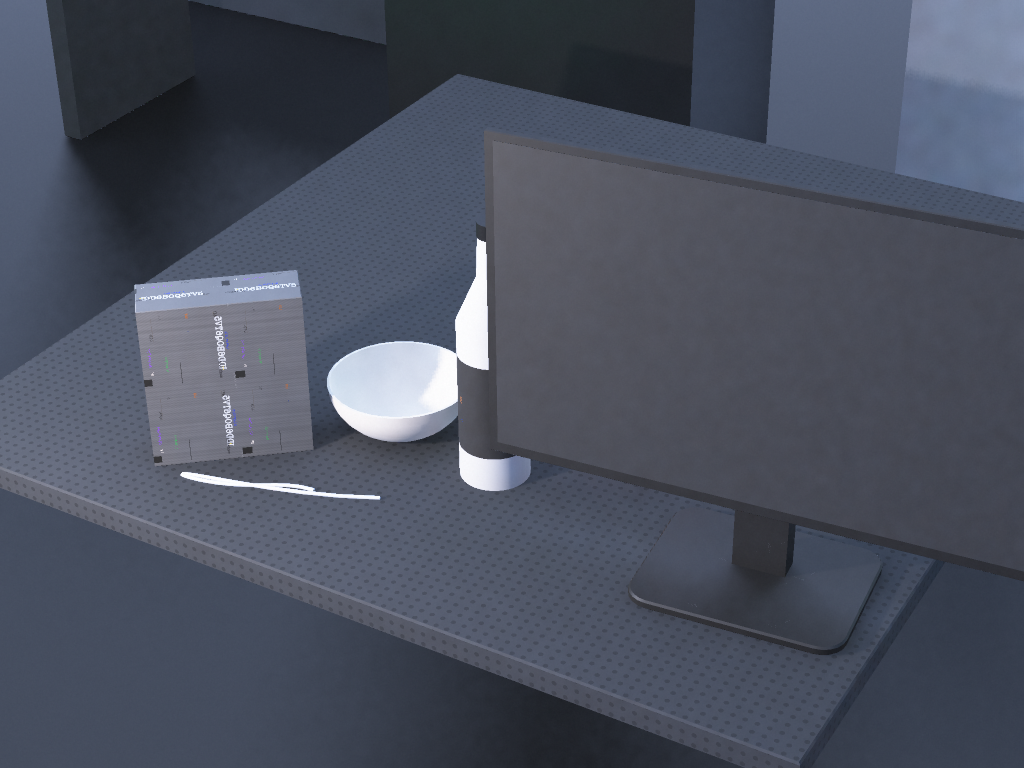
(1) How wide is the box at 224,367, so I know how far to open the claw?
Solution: Approximately 0.17 m.
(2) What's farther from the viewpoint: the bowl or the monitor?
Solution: The more distant is the bowl.
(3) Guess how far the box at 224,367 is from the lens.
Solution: The box at 224,367 sits about 2.10 m away.
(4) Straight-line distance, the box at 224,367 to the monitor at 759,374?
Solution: About 0.59 m, straight-line.
